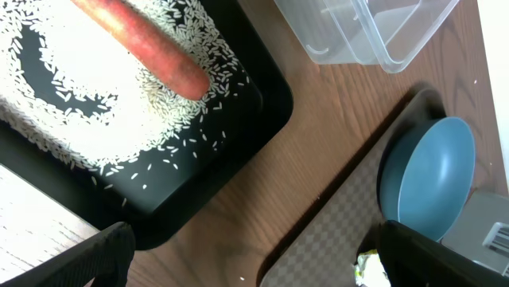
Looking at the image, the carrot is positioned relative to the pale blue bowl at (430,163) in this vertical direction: up.
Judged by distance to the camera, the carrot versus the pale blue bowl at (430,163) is closer.
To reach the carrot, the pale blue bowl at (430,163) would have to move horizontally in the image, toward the left.
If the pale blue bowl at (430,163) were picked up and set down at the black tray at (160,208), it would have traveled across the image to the left.
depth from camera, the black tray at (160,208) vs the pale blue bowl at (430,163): closer
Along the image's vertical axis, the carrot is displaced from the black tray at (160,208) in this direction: up.
